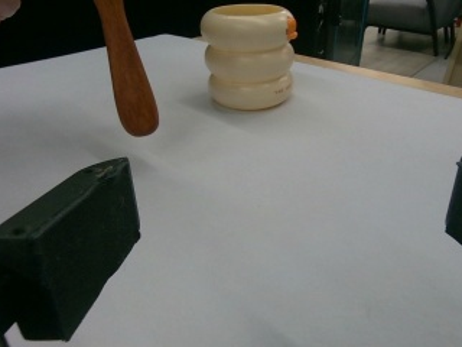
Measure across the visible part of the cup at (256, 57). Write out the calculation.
Physical size ~ 9.7 cm
Opposite edges: (205, 57), (293, 57)
Size in pixels = 293 - 205 = 88 px
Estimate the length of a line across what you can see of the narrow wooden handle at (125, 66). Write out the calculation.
Physical size ~ 2.3 cm
Opposite edges: (110, 70), (141, 62)
Size in pixels = sqrt((141 - 110)**2 + (70 - 62)**2) = 32 px
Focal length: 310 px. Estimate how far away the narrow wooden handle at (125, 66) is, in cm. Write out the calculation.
Distance from the camera = focal length * physical size / size in pixels = 310 * 2.3 / 32 = 22.3 cm
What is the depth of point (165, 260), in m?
0.191
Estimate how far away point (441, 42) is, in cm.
330.1
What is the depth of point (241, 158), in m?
0.282
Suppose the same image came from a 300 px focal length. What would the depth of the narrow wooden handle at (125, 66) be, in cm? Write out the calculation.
Distance from the camera = focal length * physical size / size in pixels = 300 * 2.3 / 32 = 21.6 cm
